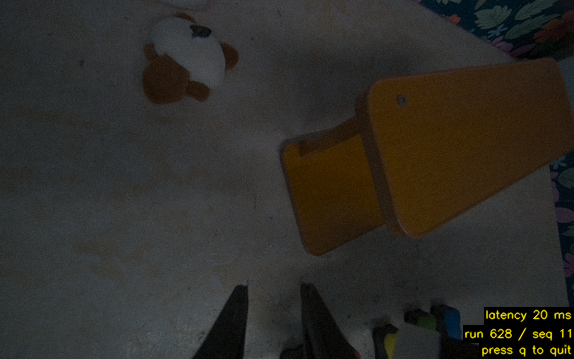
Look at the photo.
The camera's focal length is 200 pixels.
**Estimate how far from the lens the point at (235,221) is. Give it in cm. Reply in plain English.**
Relative to the camera, the point at (235,221) sits at a depth of 22.7 cm.

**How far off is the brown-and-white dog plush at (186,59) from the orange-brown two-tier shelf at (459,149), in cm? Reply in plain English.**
The distance from the orange-brown two-tier shelf at (459,149) to the brown-and-white dog plush at (186,59) is 24.5 cm.

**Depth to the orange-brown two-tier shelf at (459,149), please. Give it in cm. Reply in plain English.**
The range from the camera to the orange-brown two-tier shelf at (459,149) is 14.4 cm.

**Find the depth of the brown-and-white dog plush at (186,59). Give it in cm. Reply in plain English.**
The brown-and-white dog plush at (186,59) lies at roughly 19.7 cm from the camera.

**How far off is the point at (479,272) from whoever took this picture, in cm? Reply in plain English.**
The point at (479,272) appears at a camera distance of 37.2 cm.

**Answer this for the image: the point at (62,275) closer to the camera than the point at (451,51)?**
Yes.

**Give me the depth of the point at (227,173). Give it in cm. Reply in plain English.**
Along the camera's viewing axis, the point at (227,173) is 23.1 cm out.

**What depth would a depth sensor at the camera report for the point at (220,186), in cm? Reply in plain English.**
From the viewpoint of this photo, the point at (220,186) is 22.6 cm away.

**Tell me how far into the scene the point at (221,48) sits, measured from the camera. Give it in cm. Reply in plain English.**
The distance from the camera to the point at (221,48) is 22.9 cm.

